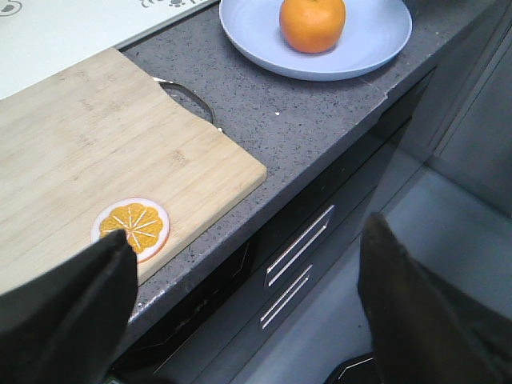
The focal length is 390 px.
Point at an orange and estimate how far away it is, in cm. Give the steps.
Location: (312, 24)
Edge pixels: (281, 26), (342, 26)
Size in the image = 342 - 281 = 61 px
Real size ≈ 6.7 cm
Depth = focal length × real size / size in the image = 390 × 6.7 / 61 = 42.8 cm
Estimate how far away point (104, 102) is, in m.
0.397
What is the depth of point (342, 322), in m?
1.110
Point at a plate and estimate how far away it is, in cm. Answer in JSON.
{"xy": [378, 28], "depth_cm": 48.9}
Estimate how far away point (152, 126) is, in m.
0.378
